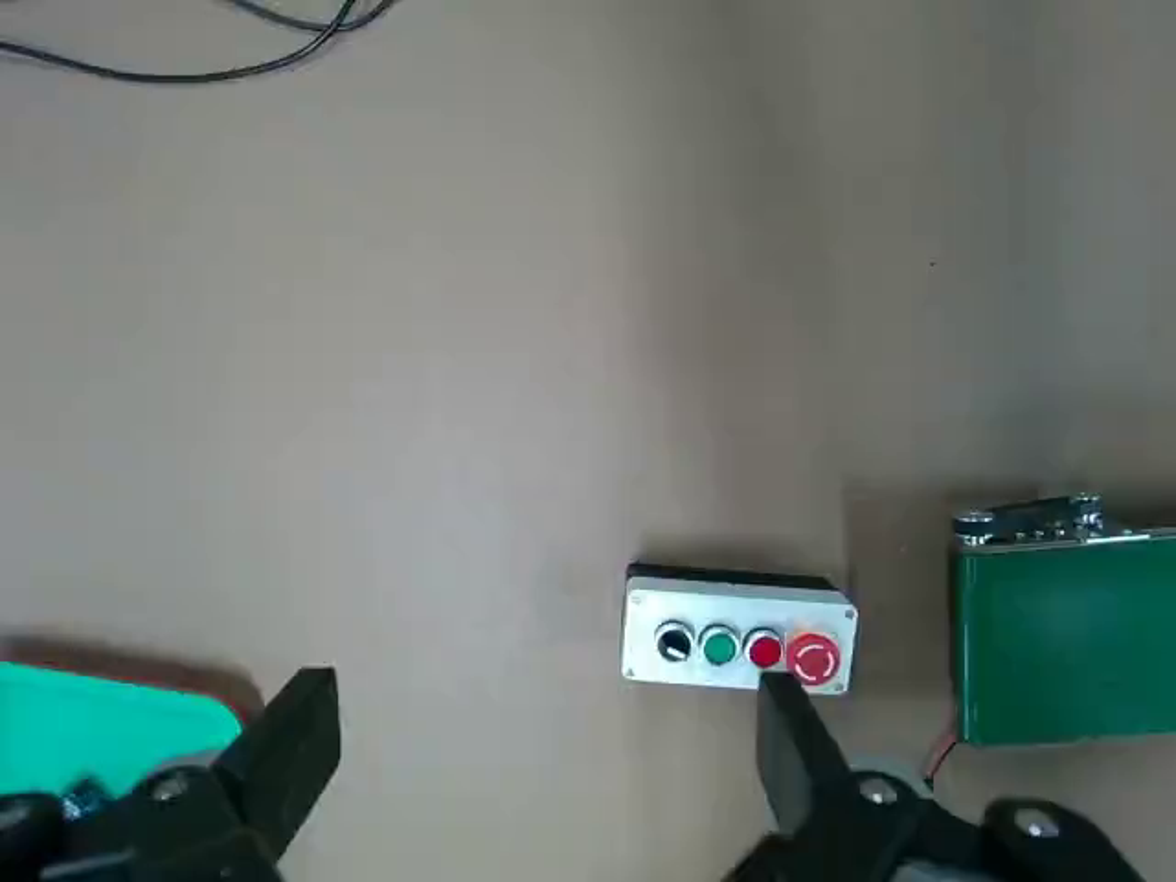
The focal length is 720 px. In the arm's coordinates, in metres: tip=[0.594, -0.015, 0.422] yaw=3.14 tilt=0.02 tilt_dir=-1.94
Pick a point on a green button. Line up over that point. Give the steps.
Green button: pixel (721, 647)
Spot straight below the gripper: (586, 456)
Gap right in the picture ≈ 0.098 m
Gap up in the picture ≈ -0.132 m
Picture right, in the arm's axes = (cos(yaw), sin(yaw)) = (cos(3.14), sin(3.14)) = (-1.000, 0.002)
Picture up, in the arm's axes = (-sin(yaw), cos(yaw)) = (-0.002, -1.000)
Move = gap right × picture right + gap up × picture up = 0.098 × (-1.000, 0.002) + (-0.132) × (-0.002, -1.000) = (-0.098, 0.132) m
Goal = tip + move = (0.594, -0.015) + (-0.098, 0.132) = (0.496, 0.117) m
Distance to move = √((-0.098)² + 0.132²) = 0.164 m
Lined up already (within 0.02 m)? 0.164 ≥ 0.02, so no
